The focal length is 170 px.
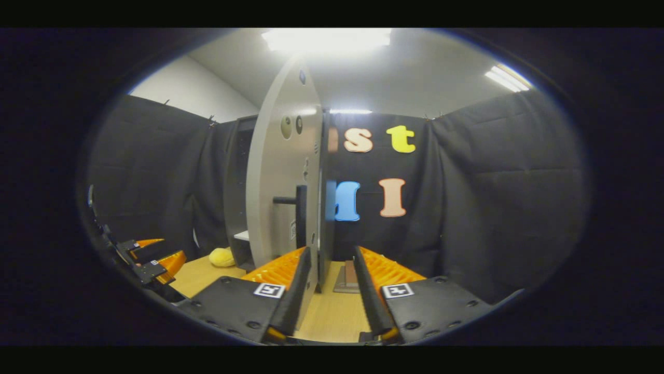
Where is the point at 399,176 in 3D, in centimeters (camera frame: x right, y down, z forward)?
(40.7, -17.0, 89.5)

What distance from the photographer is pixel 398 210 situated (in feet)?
2.949

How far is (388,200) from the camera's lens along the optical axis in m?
0.900

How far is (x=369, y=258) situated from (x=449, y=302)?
7.7 centimetres

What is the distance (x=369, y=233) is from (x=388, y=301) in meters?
0.883

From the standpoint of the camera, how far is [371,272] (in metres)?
0.102

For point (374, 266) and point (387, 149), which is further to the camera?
point (387, 149)

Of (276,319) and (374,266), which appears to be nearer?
(276,319)

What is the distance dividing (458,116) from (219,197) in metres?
1.533

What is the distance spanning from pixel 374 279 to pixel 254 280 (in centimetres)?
7.5

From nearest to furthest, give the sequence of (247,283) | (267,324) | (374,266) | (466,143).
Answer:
(267,324)
(247,283)
(374,266)
(466,143)

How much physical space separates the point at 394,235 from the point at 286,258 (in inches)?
35.12

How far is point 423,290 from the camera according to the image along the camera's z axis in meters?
0.067

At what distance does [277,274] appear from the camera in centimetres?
10.2

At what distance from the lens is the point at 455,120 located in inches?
28.39

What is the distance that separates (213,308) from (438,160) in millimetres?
1122

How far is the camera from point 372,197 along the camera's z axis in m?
0.909

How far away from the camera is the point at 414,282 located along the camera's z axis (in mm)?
76

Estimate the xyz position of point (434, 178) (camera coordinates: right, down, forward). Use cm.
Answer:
(62.6, -16.4, 84.2)

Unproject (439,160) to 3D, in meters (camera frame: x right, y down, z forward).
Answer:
(0.673, -0.293, 0.838)

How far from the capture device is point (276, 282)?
9.1cm

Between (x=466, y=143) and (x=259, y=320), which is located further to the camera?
(x=466, y=143)

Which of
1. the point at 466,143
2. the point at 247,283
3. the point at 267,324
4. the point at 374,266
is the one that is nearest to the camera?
the point at 267,324
